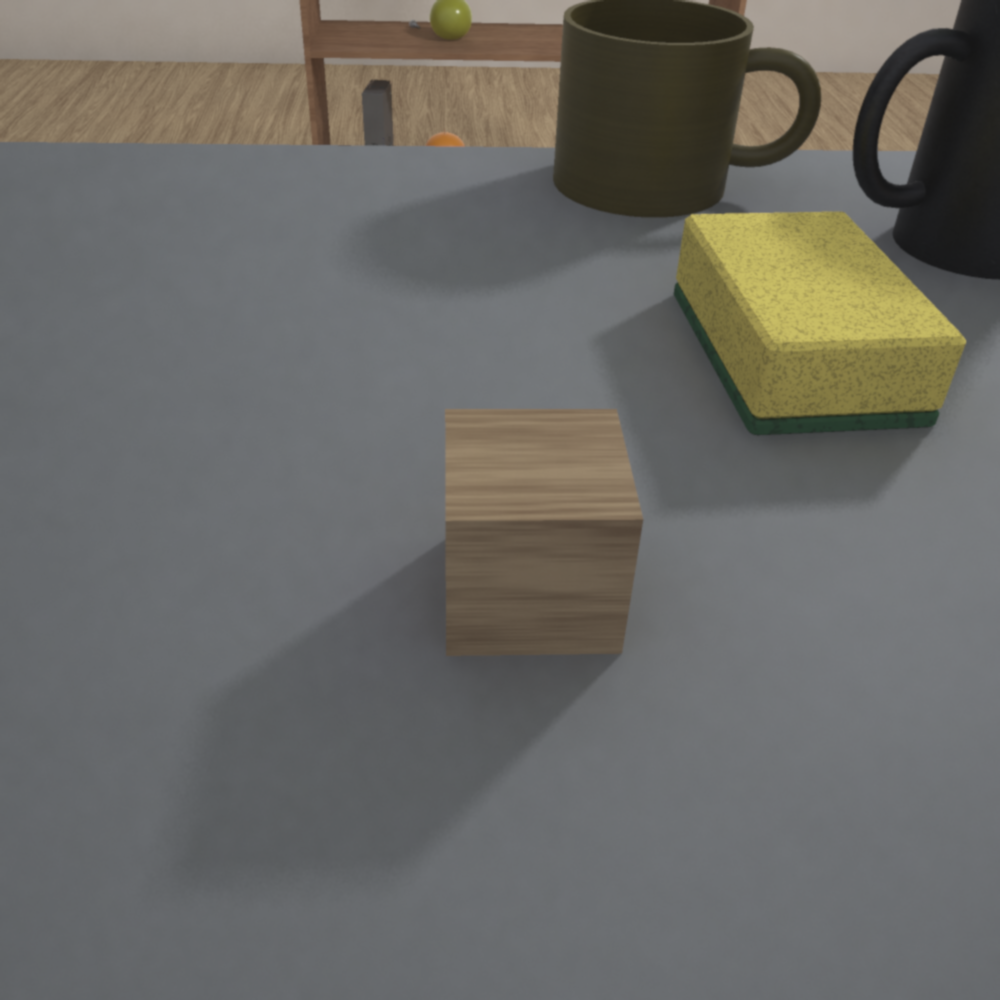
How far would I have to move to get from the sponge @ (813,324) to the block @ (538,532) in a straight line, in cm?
14.5
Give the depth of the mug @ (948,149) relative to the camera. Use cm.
40.7
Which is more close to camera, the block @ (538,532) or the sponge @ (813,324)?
block
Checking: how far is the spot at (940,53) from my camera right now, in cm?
38.7
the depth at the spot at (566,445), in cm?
24.3
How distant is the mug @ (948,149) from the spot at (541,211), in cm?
17.6
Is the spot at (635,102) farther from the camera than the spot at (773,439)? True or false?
True.
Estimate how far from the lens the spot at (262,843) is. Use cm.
20.6
